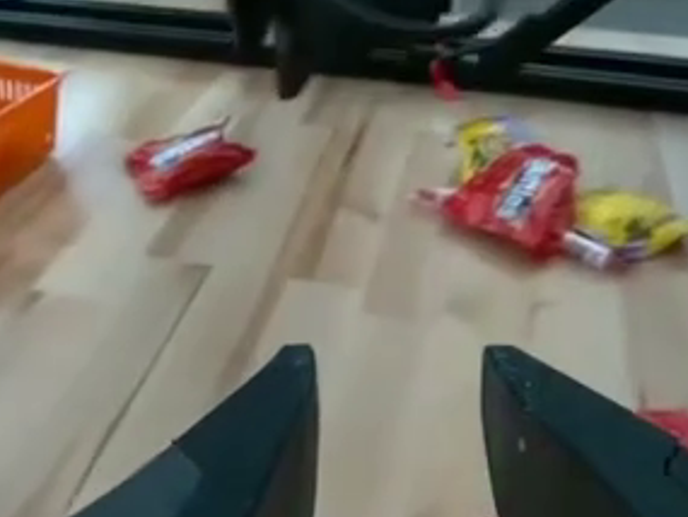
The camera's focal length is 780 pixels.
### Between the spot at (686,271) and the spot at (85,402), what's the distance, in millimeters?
332 millimeters.

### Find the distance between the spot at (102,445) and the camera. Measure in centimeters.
33.5 centimeters.

